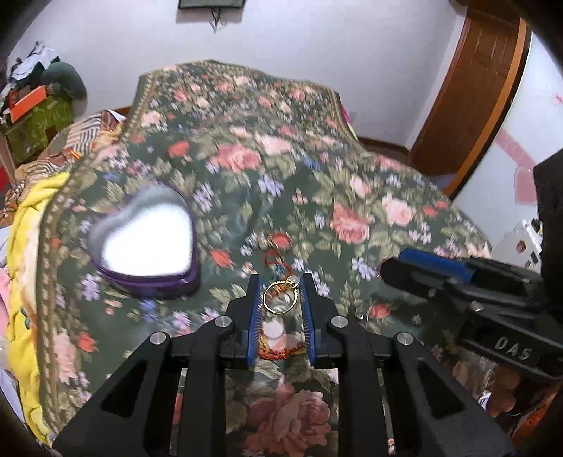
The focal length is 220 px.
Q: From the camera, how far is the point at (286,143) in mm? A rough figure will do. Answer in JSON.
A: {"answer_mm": 297}
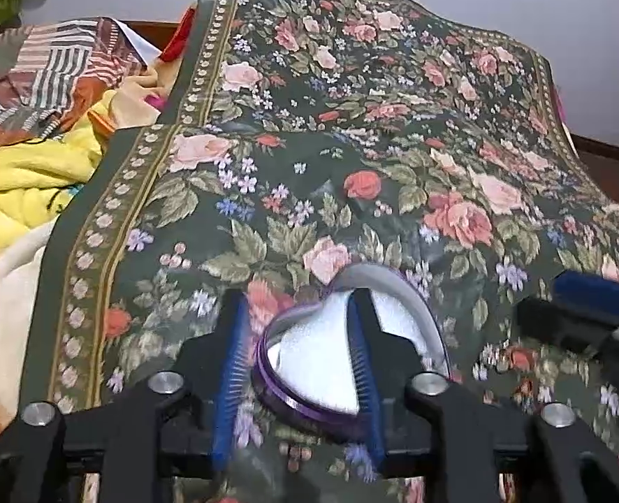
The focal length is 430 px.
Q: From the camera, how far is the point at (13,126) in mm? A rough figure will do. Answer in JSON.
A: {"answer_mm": 548}
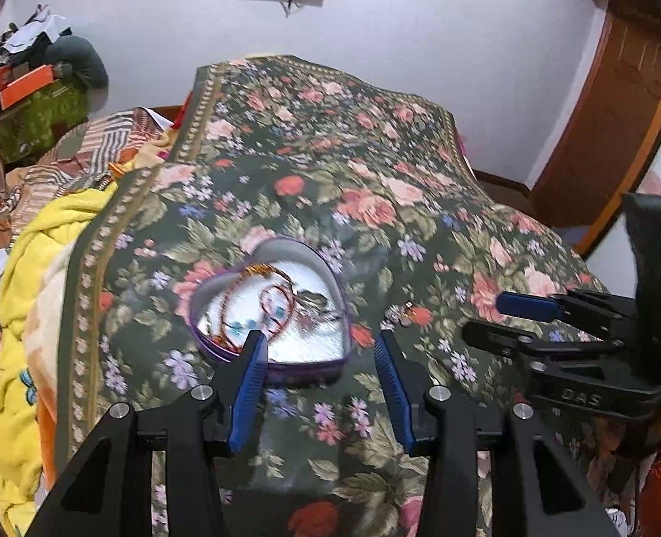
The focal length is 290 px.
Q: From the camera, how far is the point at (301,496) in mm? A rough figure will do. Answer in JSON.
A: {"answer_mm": 115}
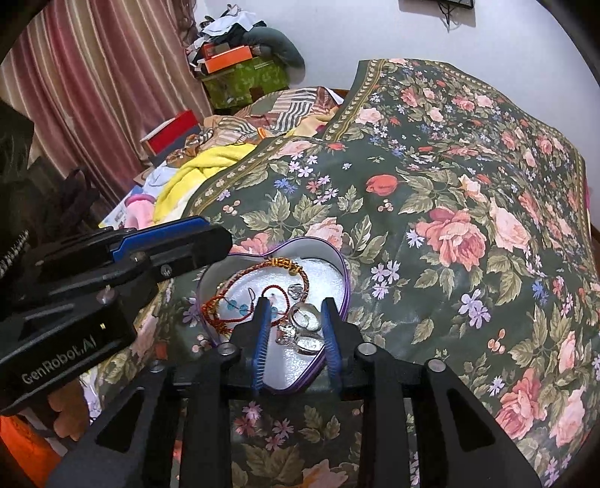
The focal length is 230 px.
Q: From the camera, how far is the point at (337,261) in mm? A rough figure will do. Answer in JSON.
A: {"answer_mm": 140}
